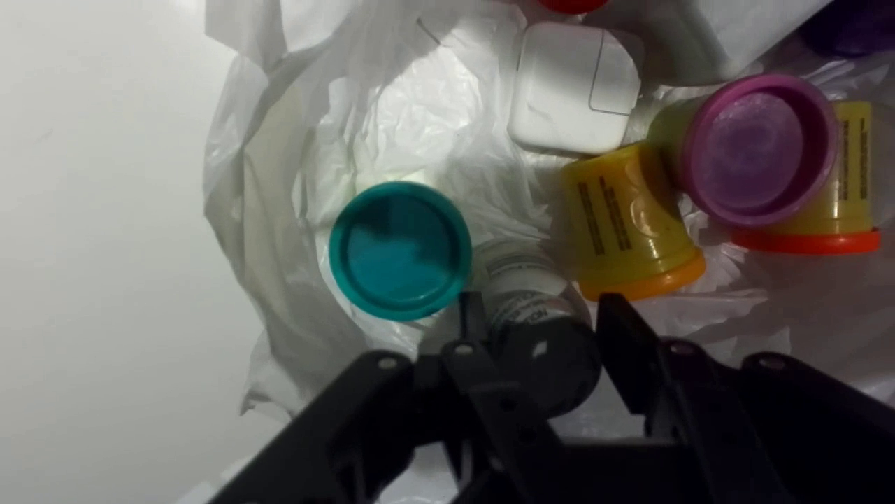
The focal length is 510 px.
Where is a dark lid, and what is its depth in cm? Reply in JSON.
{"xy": [548, 369], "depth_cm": 15.6}
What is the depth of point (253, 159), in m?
0.19
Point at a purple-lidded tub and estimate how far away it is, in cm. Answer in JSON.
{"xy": [763, 150], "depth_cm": 17.7}
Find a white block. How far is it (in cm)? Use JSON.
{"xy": [573, 87], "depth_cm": 18.9}
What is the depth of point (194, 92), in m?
0.22
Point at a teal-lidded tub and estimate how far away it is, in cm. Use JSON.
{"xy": [399, 250], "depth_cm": 18.5}
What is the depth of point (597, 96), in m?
0.19
